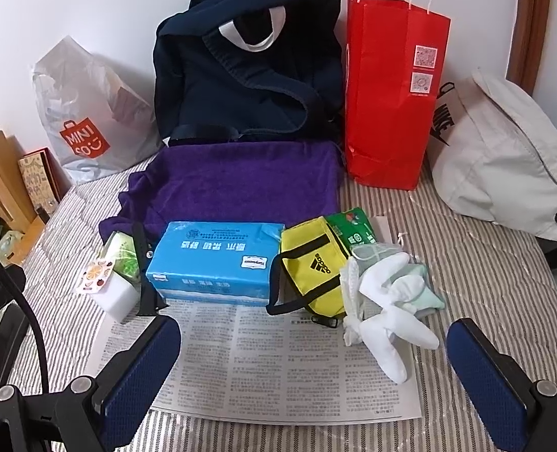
From the camera's viewpoint, is the blue tissue pack at (216, 262) closer in than the green wipes pack at (124, 254)? yep
From the camera's viewpoint, is the dark navy bag at (252, 61) closer in than the red paper bag at (391, 91)? nope
From the camera's viewpoint, is the white plastic shopping bag at (88, 112) closer in than the newspaper sheet at (282, 366)? nope
From the camera's viewpoint, is the purple towel at (241, 183) closer in than the yellow pouch at (312, 270)? nope
